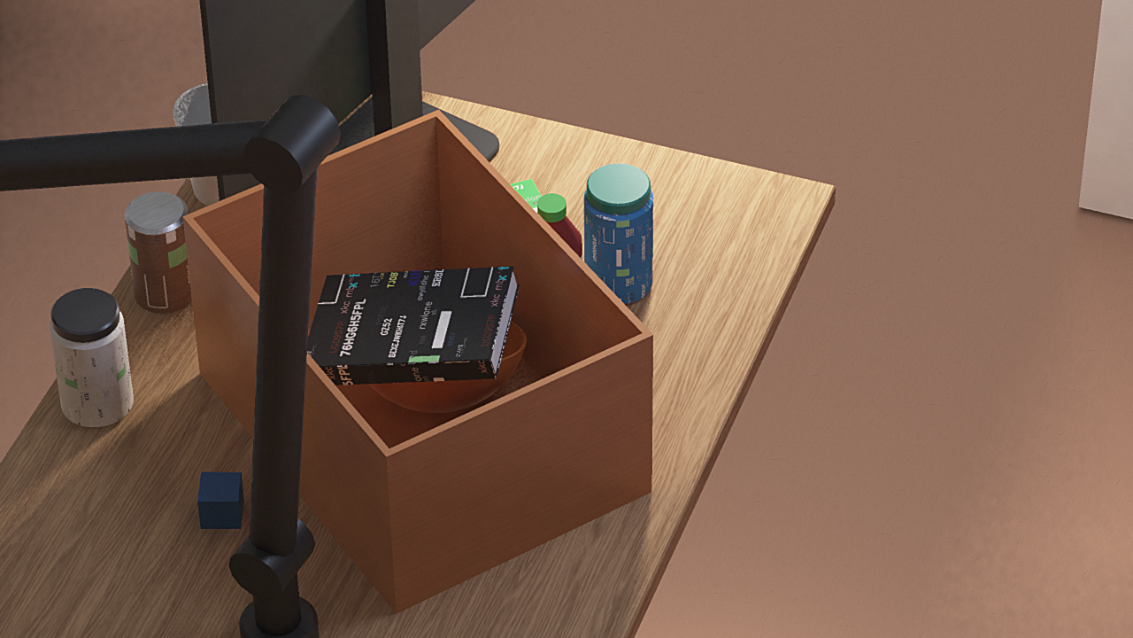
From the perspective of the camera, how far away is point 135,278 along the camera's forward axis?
3.926 m

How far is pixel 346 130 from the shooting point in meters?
4.146

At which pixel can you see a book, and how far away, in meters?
[412, 325], 3.712 meters

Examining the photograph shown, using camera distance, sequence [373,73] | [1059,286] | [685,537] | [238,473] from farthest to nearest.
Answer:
1. [1059,286]
2. [685,537]
3. [373,73]
4. [238,473]

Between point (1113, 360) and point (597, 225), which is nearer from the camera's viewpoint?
point (597, 225)

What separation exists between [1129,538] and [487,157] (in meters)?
1.167

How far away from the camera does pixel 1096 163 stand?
17.065 ft

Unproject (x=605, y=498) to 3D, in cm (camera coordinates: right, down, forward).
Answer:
(3.9, 17.9, 371.8)

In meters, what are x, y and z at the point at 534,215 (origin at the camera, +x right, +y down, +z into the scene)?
(-0.032, -0.103, 3.729)

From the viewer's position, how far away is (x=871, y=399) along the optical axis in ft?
16.397

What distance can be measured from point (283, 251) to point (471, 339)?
0.509m

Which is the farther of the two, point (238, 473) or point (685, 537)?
point (685, 537)

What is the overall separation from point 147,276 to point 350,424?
46.2 cm

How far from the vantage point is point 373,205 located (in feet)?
12.689

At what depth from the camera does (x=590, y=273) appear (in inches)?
144.36

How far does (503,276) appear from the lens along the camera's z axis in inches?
147.20

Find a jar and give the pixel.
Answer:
(620,229)

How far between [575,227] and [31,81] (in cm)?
167.4

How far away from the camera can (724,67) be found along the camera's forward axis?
5500 millimetres
